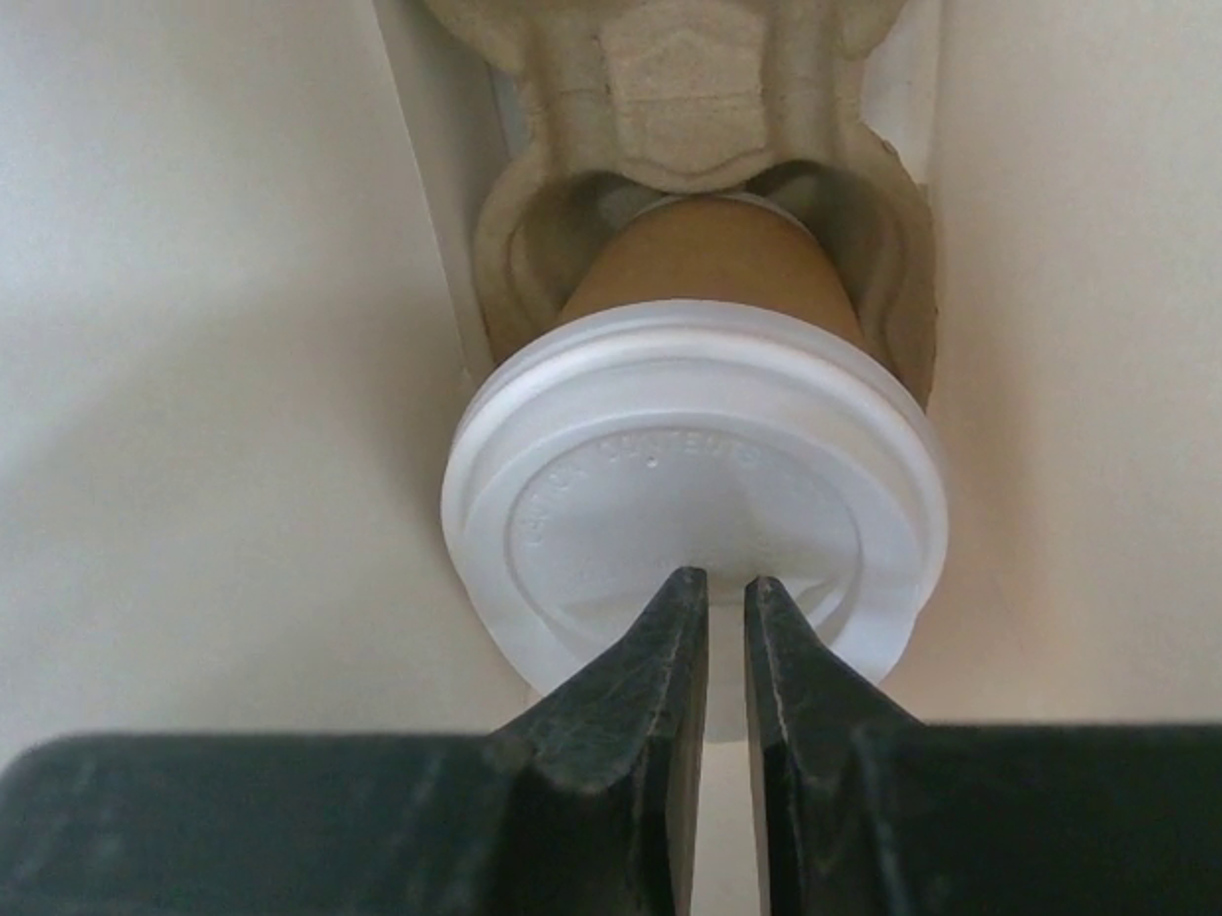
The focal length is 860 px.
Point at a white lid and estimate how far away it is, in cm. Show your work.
Location: (689, 435)
Endpoints: (453, 450), (937, 573)
Size in pixels = √((937 - 453)² + (573 - 450)²) = 499 px
Actual size ≈ 8.9 cm
Depth = focal length · actual size / size in pixels = 860 · 8.9 / 499 = 15.3 cm
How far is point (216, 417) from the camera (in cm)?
14.7
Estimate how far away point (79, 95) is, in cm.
12.8
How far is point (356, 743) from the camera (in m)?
0.033
